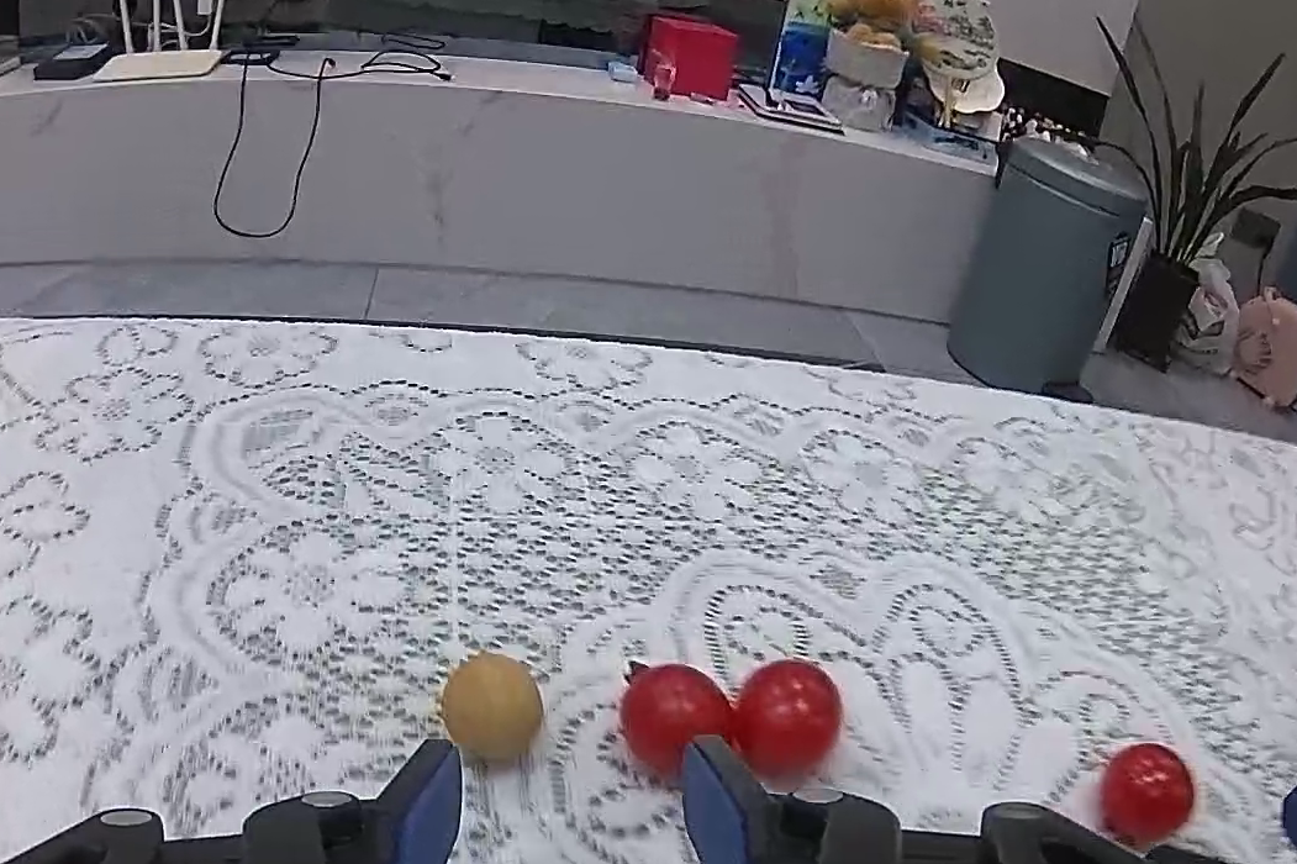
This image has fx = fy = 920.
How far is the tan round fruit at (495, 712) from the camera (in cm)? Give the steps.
True span ≈ 2.9 cm
Opposite edges: (458, 663), (527, 753)
Apparent span = √((527 - 458)² + (753 - 663)²) = 113 px
Distance from the camera = focal length · true span / apparent span = 920 · 2.9 / 113 = 23.6 cm
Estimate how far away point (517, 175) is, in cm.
136.1
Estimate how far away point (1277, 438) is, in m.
1.54
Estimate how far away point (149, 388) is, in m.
0.35
